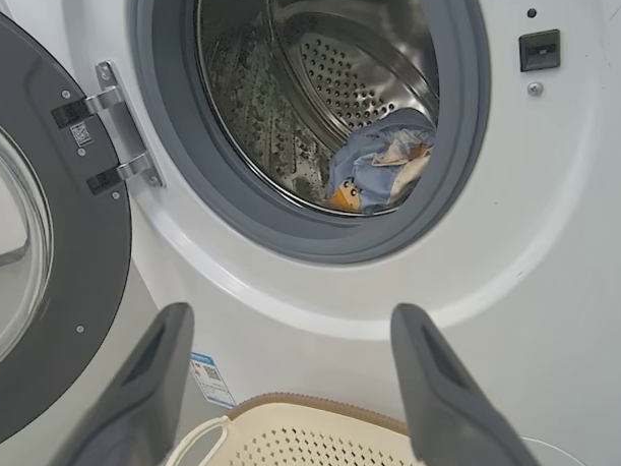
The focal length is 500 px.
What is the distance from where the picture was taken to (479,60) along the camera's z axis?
1.037 feet

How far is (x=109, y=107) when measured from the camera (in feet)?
1.571

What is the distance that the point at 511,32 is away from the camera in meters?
0.299

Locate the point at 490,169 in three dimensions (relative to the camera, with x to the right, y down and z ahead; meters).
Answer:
(0.122, -0.043, 0.350)

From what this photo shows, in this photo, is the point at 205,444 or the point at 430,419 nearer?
the point at 430,419

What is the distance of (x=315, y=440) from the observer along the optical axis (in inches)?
21.72

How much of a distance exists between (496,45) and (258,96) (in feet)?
1.411

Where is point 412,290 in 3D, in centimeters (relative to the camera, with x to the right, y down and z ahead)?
(8.8, 5.0, 44.3)

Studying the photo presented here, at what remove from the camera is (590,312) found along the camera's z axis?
1.147 ft

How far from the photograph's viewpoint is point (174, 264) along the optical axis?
1.890 feet

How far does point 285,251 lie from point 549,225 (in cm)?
24.1

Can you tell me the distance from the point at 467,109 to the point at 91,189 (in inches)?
14.04

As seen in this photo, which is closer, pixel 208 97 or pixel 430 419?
pixel 430 419

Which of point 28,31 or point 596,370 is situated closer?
point 596,370

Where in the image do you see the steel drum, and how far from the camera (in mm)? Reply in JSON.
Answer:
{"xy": [337, 25], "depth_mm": 660}

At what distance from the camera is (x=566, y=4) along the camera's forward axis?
277mm

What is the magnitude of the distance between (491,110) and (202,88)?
0.992ft

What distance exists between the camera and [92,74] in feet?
1.585
